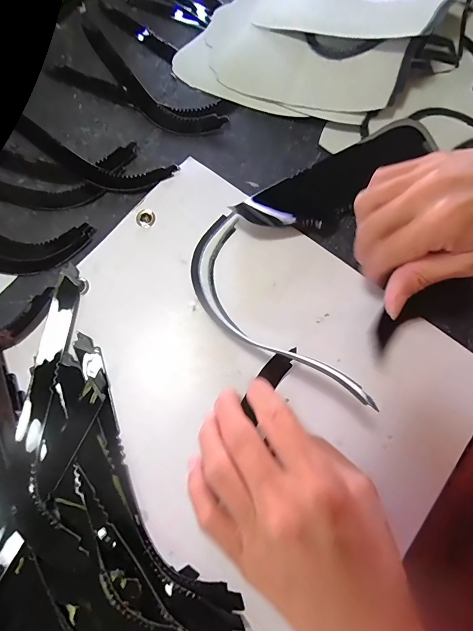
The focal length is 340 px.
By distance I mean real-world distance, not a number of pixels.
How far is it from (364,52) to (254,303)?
23.7 centimetres

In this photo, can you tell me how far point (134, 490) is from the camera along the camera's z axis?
231 millimetres

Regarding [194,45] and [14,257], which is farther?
[194,45]

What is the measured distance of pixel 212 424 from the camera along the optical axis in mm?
202

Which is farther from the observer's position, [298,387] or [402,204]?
[298,387]

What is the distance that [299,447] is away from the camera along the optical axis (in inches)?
6.77

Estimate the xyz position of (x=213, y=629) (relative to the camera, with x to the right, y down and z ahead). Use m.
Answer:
(-0.014, 0.182, 0.198)

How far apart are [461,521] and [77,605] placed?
295mm

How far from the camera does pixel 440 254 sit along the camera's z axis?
20.6 cm

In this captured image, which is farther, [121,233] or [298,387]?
[121,233]

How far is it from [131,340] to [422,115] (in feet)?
1.054

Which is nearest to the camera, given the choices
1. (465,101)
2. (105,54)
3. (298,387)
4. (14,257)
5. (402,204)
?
(402,204)

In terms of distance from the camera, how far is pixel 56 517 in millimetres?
220

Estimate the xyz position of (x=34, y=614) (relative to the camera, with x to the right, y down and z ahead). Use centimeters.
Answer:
(-11.9, 17.6, 20.1)

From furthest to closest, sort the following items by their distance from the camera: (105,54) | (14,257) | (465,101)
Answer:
(105,54), (465,101), (14,257)

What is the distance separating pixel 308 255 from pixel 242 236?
0.189 feet

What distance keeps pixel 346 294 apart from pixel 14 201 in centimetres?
30.0

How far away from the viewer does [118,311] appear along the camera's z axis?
272mm

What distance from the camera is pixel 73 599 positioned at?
0.207 metres

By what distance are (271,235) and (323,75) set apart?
155mm

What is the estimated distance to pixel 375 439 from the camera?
24.3 cm

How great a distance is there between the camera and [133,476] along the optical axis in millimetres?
234

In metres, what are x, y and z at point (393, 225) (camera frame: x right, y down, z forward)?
(0.098, -0.056, 0.214)
